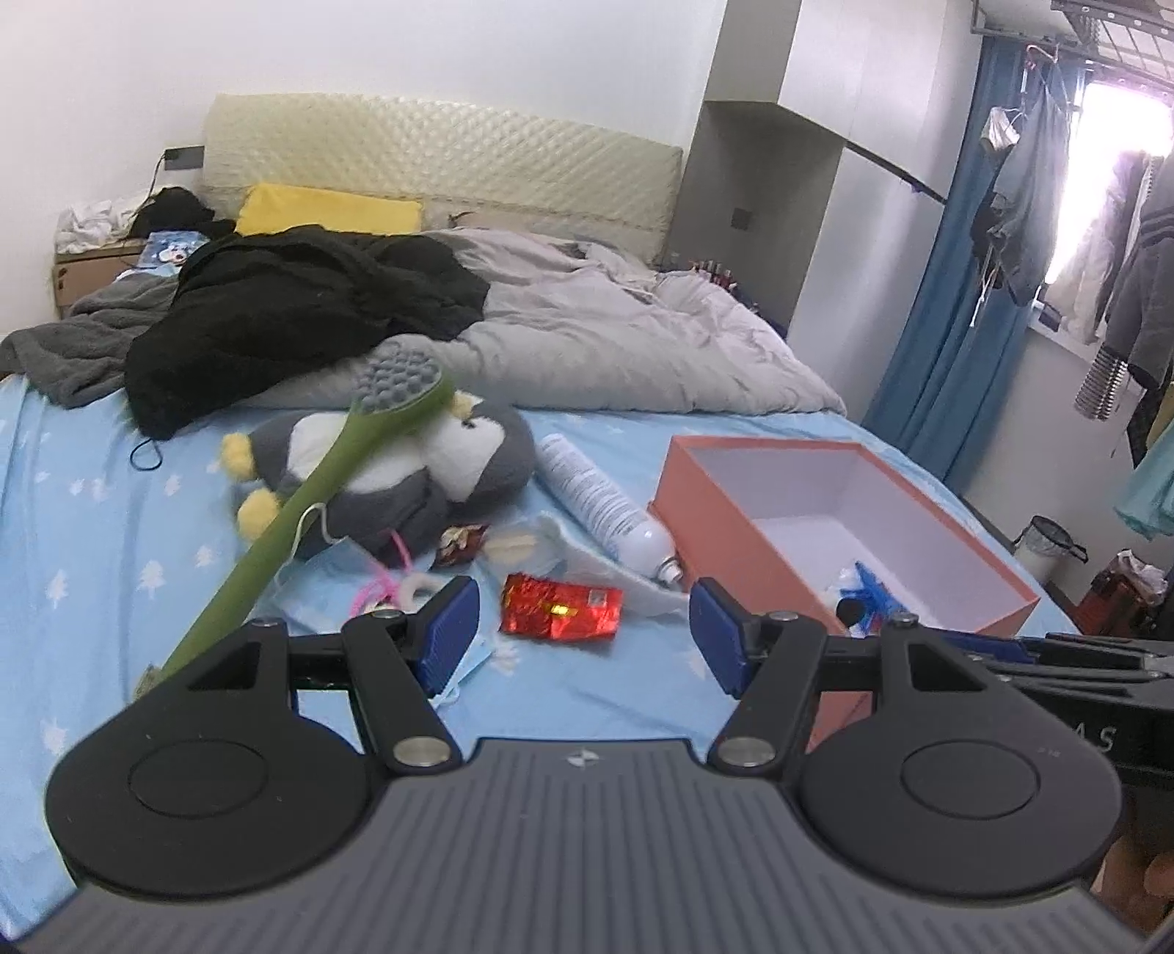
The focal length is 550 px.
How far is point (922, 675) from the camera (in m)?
0.079
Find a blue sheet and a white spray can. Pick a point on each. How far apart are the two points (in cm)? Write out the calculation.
Blue sheet: pixel (140, 538), depth ≈ 40.5 cm
White spray can: pixel (637, 541), depth ≈ 53.5 cm
Offset across the image ≈ 48.9 cm
Depth offset = 53.5 − 40.5 = 13.0 cm
Distance = √(offset across the image² + depth offset²) = √(48.9² + 13.0²) = 50.6 cm
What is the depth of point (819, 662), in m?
0.083
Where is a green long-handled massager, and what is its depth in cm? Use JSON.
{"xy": [405, 389], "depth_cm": 48.3}
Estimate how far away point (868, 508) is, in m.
0.670
